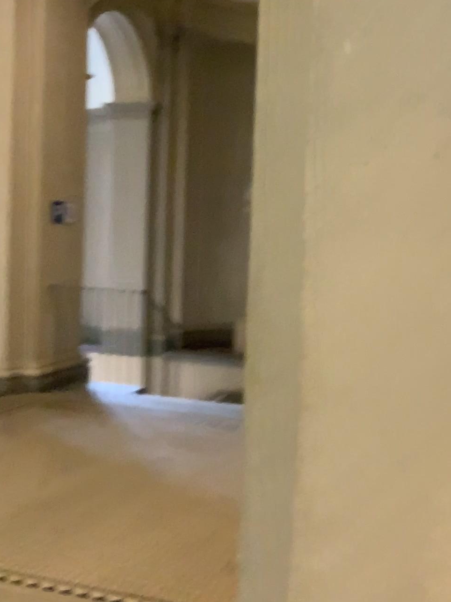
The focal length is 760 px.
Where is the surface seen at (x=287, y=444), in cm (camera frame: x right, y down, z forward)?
(15, 35, 184)

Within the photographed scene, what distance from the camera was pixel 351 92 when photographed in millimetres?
1577

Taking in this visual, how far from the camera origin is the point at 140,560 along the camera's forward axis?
358cm

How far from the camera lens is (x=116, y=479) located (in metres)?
4.73

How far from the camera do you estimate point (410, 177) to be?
155 cm

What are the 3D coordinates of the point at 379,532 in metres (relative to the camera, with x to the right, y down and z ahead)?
(0.33, 0.49, 1.62)

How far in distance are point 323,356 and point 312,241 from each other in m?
0.25

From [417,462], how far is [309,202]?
1.96 ft

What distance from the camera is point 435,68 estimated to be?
1517mm

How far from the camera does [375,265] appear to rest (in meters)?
1.59

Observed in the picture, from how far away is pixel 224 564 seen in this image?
11.6 ft

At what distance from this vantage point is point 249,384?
1.91 metres

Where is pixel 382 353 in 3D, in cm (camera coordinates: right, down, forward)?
(33, 11, 159)

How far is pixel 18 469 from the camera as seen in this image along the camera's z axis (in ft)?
16.0
